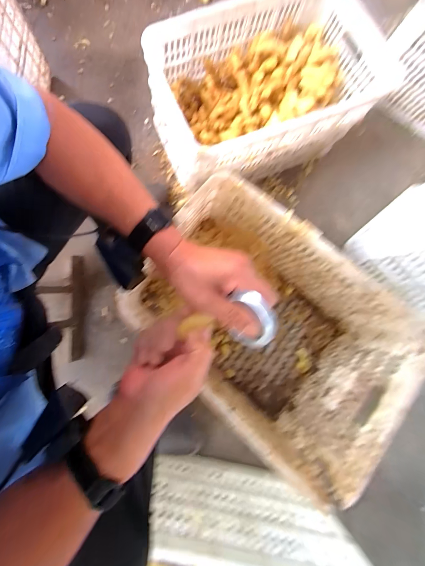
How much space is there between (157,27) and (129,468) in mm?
798

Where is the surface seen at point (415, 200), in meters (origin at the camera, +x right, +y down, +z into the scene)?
(0.572, -0.257, 0.839)

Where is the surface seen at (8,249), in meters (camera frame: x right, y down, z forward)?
(-0.281, -0.048, 0.327)

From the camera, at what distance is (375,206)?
878 millimetres

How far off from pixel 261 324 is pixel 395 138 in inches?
35.89

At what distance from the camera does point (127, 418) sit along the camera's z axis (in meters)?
0.272

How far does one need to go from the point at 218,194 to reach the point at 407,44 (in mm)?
695

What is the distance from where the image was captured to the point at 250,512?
0.619 m

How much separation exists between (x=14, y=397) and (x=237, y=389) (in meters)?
0.554

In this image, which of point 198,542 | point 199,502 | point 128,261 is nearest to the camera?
point 128,261

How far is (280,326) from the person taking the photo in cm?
81.1

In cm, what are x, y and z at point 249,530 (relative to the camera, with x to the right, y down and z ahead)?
(5.0, 41.5, 56.3)

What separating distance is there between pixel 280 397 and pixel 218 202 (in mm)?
531

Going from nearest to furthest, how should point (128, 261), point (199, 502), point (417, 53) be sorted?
point (128, 261) → point (199, 502) → point (417, 53)

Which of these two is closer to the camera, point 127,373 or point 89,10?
point 127,373

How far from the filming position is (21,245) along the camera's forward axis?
0.345 m

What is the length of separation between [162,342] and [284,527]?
0.515 metres

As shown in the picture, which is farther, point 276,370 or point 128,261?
point 276,370

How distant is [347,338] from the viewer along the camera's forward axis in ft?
2.529

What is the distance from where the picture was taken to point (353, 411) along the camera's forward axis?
611 mm

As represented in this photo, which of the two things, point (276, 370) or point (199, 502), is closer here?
point (199, 502)

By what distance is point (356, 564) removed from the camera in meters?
0.584

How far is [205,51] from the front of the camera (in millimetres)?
648
